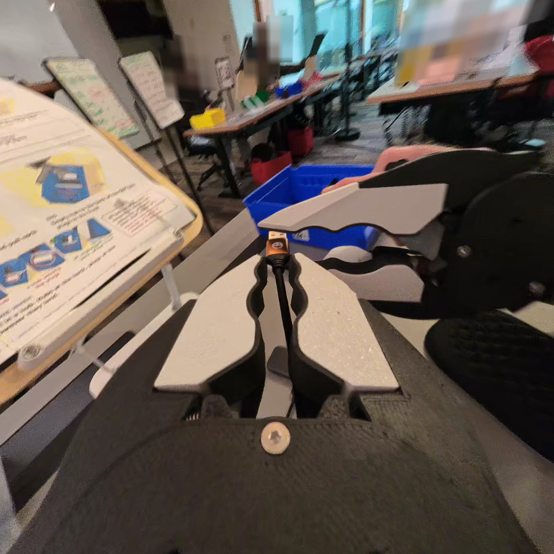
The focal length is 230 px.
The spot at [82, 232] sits 28.4 centimeters from the camera.
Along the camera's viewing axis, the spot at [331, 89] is 331.4 centimeters out.
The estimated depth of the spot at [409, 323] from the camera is 34.9 centimeters.
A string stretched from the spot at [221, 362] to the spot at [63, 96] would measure 474.3 centimeters.
